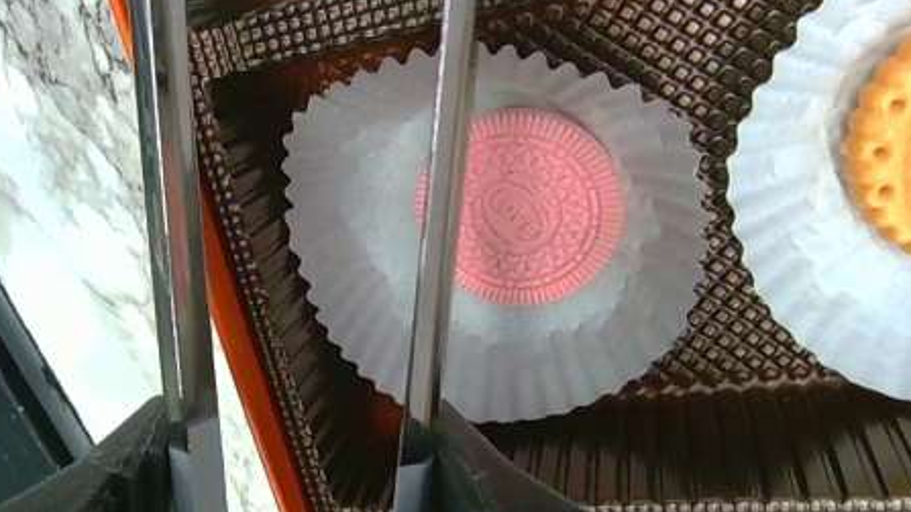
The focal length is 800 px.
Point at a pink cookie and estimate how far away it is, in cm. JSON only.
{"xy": [518, 207], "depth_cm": 17.2}
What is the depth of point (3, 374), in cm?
26.7
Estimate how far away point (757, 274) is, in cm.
15.5
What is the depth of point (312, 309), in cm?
17.7
